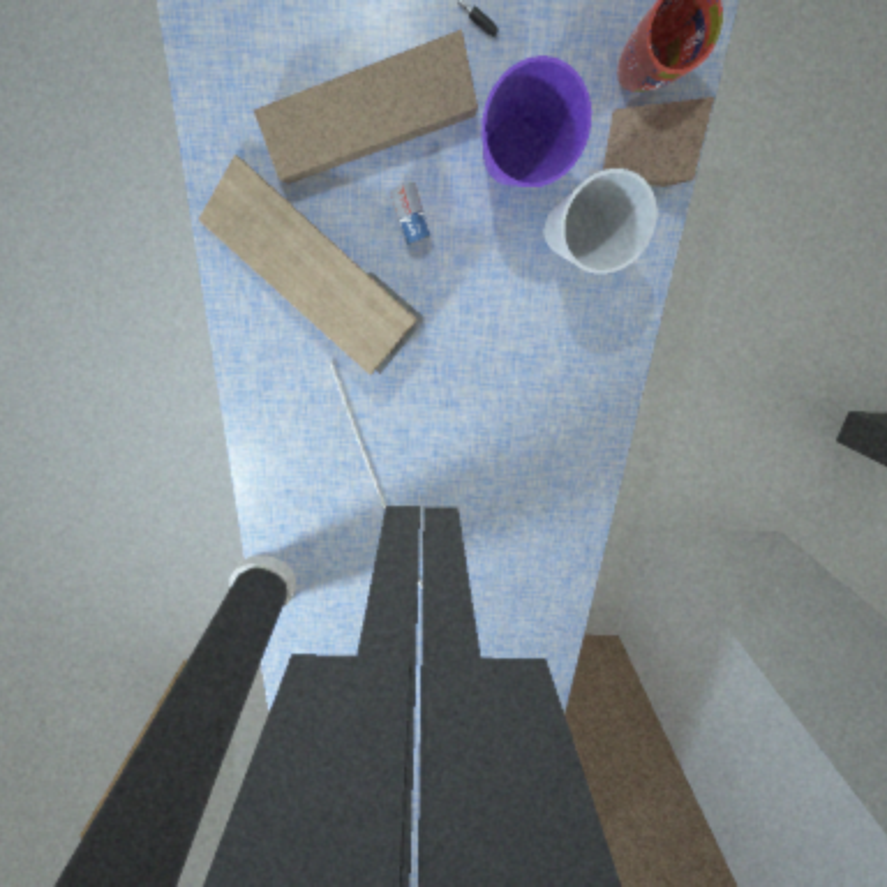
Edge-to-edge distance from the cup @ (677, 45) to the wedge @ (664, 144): 1.0 cm
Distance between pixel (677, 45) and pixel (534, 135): 12.6 cm
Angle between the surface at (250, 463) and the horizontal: 0 degrees
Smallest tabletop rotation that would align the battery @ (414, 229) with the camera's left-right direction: 73 degrees
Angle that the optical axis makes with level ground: 66 degrees
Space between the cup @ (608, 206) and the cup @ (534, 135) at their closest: 1.4 cm
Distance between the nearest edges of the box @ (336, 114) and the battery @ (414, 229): 3.5 cm
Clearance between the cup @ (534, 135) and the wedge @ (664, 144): 6.1 cm
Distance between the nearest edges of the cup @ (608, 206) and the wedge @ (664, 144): 1.9 cm
